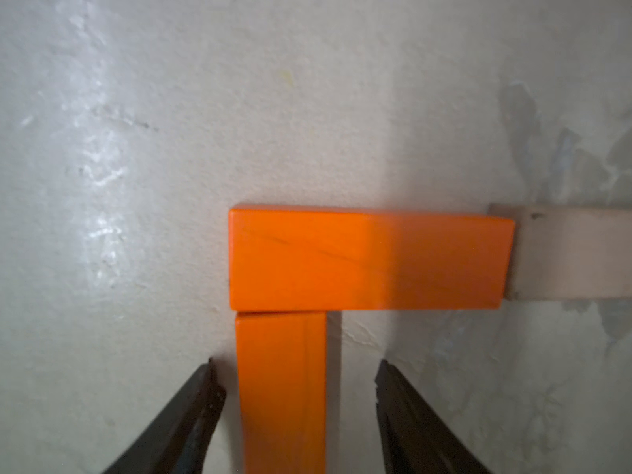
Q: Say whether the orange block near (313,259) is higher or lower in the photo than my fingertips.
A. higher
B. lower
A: A
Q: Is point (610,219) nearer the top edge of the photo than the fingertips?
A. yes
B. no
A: A
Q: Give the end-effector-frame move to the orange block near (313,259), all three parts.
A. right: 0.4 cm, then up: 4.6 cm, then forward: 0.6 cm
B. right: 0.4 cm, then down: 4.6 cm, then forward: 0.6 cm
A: A
